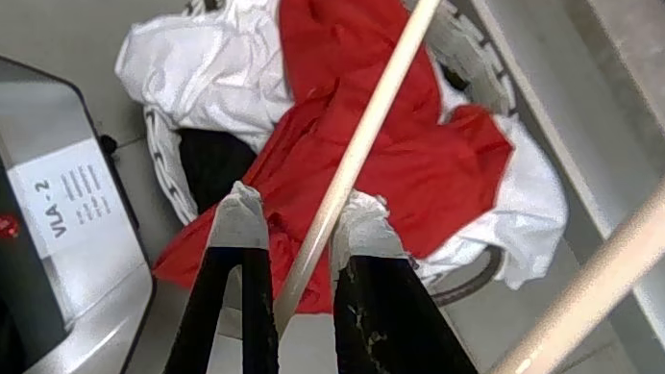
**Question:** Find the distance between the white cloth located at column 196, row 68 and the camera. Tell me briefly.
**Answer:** Roughly 588 mm.

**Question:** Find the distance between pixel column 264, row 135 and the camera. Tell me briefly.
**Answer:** Roughly 607 mm.

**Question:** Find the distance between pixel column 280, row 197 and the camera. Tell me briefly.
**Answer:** Roughly 533 mm.

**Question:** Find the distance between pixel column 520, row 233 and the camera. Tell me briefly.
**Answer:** Roughly 606 mm.

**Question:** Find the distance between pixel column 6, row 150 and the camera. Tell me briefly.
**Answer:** Roughly 629 mm.

